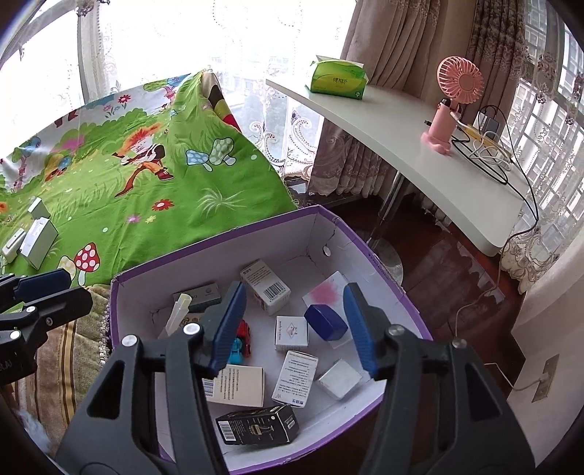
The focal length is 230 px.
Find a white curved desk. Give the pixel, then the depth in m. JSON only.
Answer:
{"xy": [419, 160], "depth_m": 0.279}

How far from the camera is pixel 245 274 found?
1.010ft

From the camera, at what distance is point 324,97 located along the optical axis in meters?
0.437

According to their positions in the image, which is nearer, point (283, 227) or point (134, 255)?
point (134, 255)

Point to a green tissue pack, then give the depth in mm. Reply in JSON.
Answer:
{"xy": [337, 78], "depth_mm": 426}

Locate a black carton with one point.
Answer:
[257, 424]

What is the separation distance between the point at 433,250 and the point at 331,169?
2.737ft

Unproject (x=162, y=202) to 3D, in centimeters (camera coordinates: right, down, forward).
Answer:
(-19.8, -3.6, 29.4)

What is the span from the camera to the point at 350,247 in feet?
0.965

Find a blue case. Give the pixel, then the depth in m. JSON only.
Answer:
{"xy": [326, 322], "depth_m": 0.243}

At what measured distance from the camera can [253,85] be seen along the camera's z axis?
2.133 feet

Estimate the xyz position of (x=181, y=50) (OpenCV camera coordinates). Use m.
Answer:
(-0.356, -0.550, 0.469)

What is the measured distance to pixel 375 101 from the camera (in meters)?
0.498

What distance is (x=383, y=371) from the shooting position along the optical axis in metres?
0.060

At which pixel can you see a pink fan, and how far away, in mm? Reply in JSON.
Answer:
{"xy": [450, 106], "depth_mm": 279}

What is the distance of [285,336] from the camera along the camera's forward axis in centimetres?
25.4

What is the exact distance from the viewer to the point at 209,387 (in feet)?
0.622

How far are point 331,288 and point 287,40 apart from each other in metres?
0.758

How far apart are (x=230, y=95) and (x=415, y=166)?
25.63 inches

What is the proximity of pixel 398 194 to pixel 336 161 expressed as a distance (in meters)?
0.398

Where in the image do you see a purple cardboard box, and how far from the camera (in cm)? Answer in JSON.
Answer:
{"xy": [204, 249], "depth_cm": 25.6}

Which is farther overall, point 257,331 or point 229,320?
point 257,331

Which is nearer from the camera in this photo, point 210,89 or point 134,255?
point 134,255
